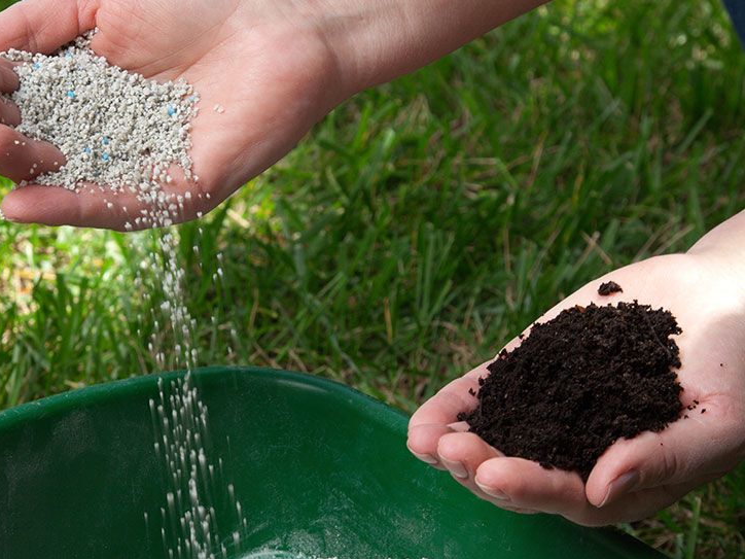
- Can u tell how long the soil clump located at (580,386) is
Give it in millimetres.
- 88 millimetres
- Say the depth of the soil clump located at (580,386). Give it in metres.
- 0.924 metres
